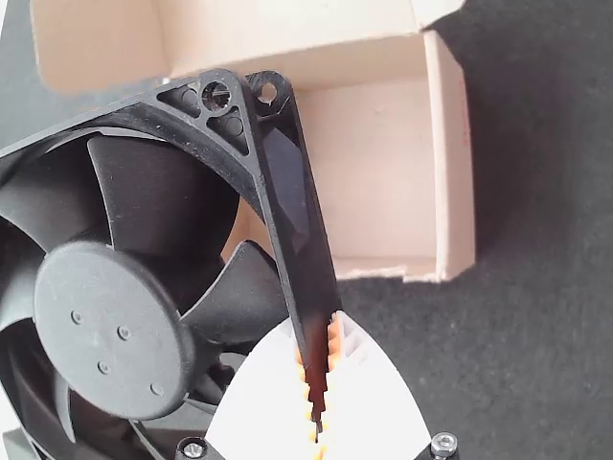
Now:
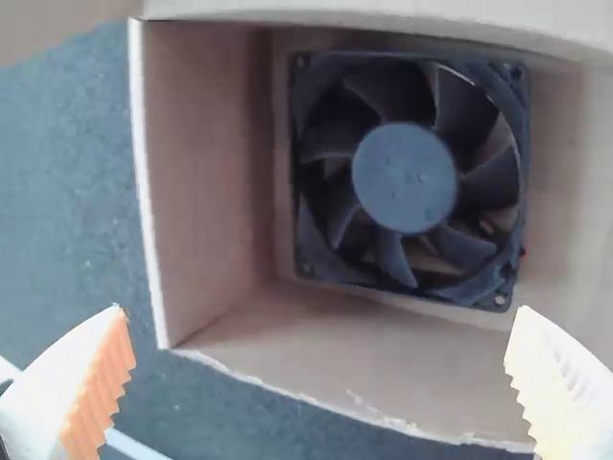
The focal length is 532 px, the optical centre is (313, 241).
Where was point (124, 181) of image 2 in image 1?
hidden
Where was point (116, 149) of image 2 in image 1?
hidden
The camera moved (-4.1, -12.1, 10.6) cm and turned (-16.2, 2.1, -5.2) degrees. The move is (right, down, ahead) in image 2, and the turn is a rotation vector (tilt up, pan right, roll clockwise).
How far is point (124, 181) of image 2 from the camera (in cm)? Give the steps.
Match in image 1: hidden, so can't triangulate
Depth ≈ 30.6 cm
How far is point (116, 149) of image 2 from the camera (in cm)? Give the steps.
Match in image 1: hidden, so can't triangulate
Depth ≈ 30.2 cm
